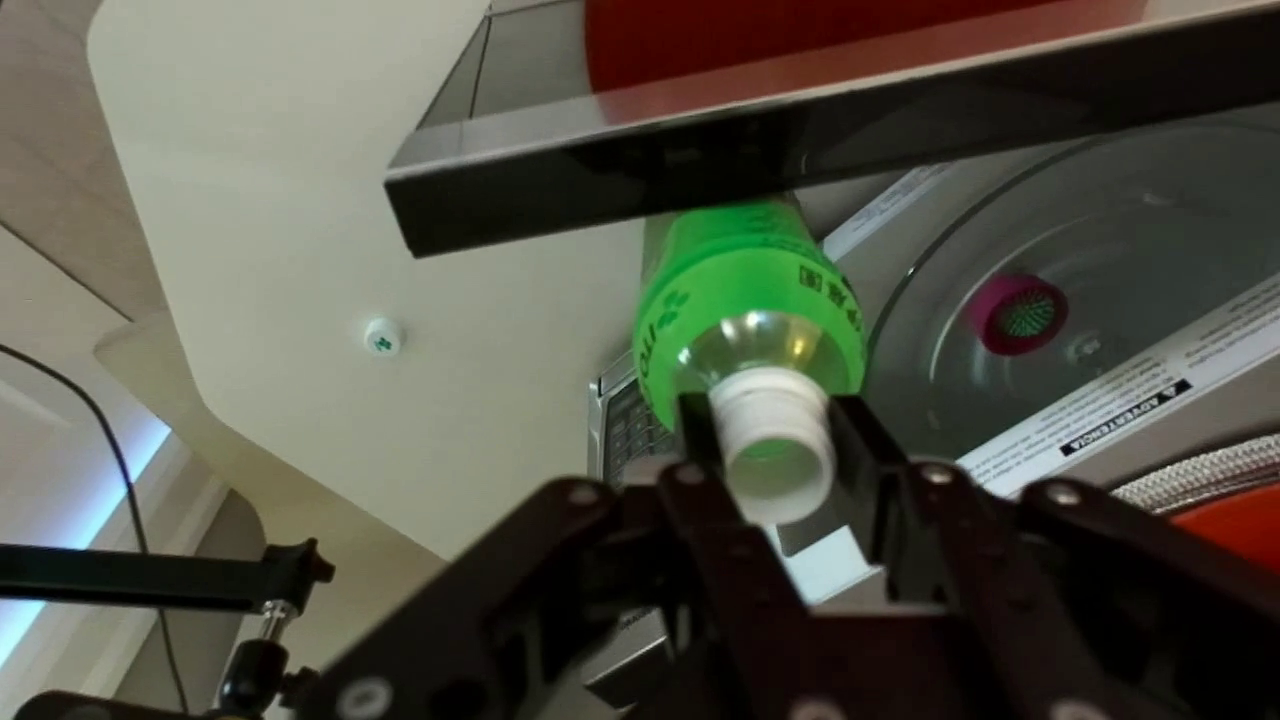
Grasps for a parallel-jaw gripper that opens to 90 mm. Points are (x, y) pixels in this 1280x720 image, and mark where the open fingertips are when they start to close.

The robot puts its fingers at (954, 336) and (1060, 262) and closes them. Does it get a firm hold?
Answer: Yes

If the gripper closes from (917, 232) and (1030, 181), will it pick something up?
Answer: No

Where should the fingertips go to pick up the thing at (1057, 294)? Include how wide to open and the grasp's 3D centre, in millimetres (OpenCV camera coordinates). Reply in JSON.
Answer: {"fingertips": [[946, 306], [1056, 260]], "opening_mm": 78, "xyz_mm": [257, -56, 528]}

